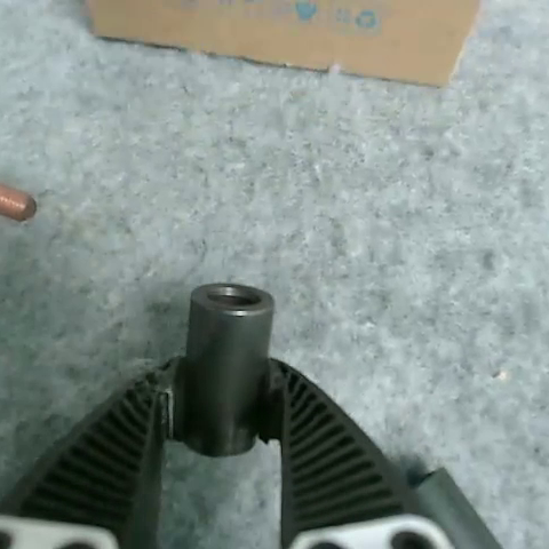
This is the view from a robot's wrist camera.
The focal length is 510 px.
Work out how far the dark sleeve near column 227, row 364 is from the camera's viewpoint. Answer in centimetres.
10.9 centimetres
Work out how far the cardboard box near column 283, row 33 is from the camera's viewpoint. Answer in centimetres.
20.6 centimetres
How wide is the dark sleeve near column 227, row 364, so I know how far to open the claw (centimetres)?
1.8 centimetres
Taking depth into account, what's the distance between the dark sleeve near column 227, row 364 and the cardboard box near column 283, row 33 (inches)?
5.9 inches
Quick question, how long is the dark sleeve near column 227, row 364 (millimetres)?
39 millimetres
